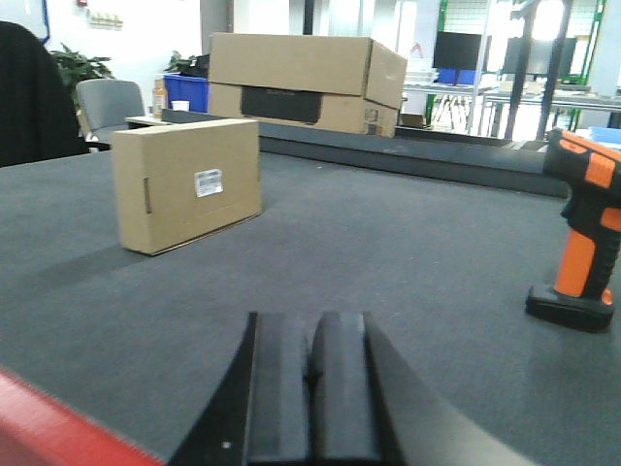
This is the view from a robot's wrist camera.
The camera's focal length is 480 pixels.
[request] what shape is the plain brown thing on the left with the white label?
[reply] it's a rectangular box shape with flat sides.
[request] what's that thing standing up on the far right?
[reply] an orange and black handheld scanner on a stand
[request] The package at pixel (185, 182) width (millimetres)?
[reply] It measures about 152mm.
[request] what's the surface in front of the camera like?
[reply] it's a flat, dark grey surface with a red edge at the bottom left.
